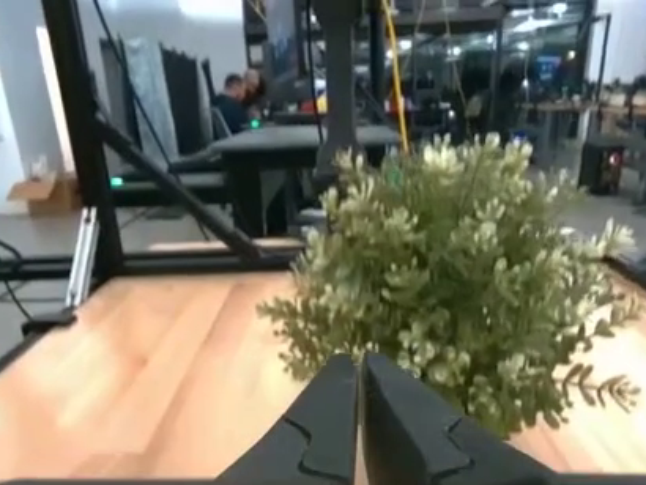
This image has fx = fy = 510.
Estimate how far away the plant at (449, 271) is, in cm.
25.1
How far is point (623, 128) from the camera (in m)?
4.646
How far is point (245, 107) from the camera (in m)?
4.776
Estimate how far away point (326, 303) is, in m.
0.240
